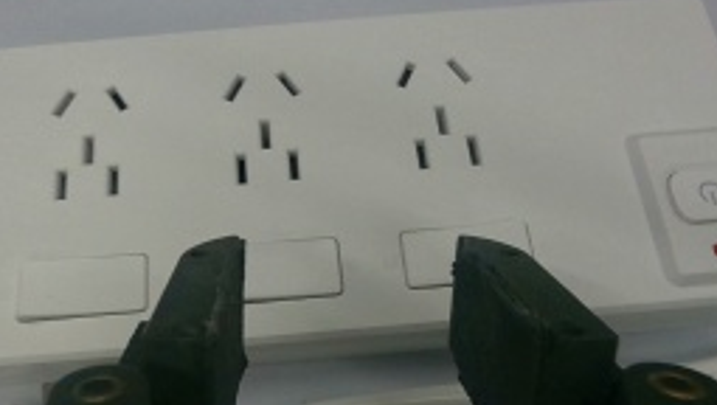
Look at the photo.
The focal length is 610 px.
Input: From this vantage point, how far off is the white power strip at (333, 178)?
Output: It's roughly 0.148 m from the lens.
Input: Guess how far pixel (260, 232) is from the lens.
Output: Estimated at 0.141 m.
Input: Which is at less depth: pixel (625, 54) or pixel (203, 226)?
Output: Going with pixel (203, 226).
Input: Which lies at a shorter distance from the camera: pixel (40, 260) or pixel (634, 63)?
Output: Pretty sure it's pixel (40, 260).
